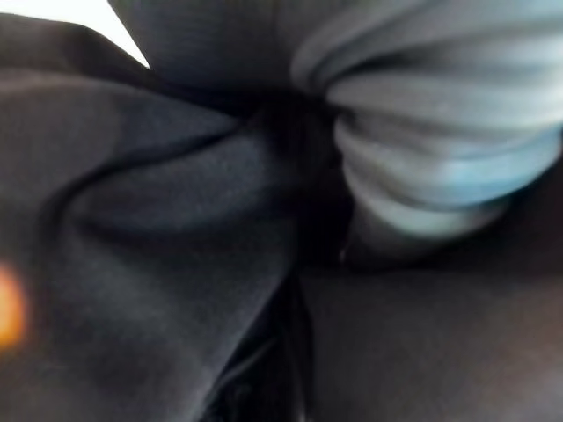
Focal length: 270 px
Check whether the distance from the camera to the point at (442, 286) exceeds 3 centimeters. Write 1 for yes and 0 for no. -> 1
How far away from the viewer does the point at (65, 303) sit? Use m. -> 0.077 meters
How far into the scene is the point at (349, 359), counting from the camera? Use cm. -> 7.2 centimeters
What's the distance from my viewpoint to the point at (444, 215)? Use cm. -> 6.8 centimeters
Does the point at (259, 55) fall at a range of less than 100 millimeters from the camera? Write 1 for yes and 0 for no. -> 1
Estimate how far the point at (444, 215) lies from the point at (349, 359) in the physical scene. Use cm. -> 4.4 centimeters
